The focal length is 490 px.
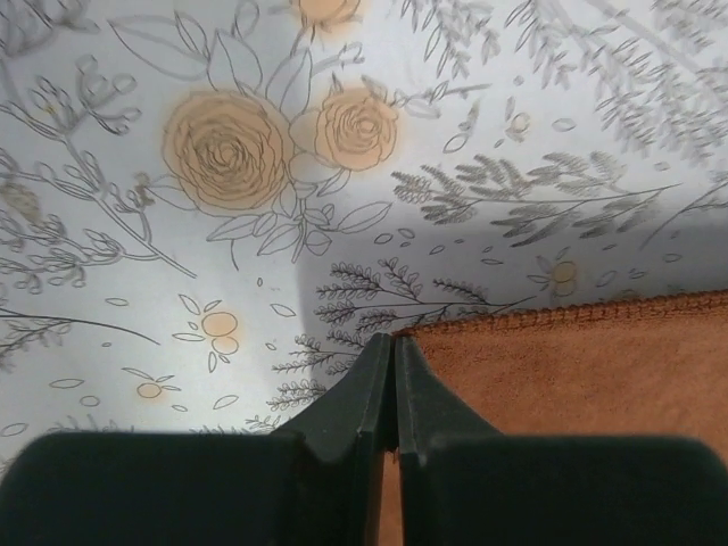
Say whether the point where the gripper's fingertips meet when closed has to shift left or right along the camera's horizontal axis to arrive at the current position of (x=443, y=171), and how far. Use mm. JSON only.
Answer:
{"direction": "right", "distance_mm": 19}

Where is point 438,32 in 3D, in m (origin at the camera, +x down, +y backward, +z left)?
(-0.074, -0.149, -0.023)

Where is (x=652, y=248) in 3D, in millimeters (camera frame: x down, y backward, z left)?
(-10, -199, -123)

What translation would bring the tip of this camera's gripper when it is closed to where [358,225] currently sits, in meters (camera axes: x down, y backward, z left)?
(-0.038, -0.029, 0.010)

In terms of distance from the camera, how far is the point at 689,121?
174mm

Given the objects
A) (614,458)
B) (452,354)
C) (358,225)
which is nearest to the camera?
(614,458)

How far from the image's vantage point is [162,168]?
0.522 ft

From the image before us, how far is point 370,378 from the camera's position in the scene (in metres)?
0.103

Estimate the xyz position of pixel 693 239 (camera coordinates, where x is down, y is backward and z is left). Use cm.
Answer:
(-1.5, -20.0, -14.2)

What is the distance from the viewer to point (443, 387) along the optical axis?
98 mm

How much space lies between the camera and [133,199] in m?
0.162

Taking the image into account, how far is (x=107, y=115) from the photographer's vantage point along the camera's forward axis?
150mm

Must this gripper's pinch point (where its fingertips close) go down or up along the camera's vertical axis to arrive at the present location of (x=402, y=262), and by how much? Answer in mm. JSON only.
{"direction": "up", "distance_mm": 25}

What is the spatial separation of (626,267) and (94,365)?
0.714ft

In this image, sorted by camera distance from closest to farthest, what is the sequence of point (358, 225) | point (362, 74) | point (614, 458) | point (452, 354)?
point (614, 458)
point (362, 74)
point (358, 225)
point (452, 354)

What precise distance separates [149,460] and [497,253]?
171 millimetres

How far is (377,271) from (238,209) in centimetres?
5.5

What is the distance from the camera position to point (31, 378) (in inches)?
7.48

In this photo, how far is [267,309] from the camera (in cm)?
18.9

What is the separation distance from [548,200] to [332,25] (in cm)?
9.9

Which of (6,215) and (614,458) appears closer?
(614,458)

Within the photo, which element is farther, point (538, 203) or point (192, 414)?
point (192, 414)

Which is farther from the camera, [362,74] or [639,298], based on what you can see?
[639,298]

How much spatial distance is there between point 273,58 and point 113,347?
0.120m

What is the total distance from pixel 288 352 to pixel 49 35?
127mm

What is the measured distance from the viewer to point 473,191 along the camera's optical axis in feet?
0.578

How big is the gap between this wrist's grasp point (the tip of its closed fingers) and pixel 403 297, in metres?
0.048
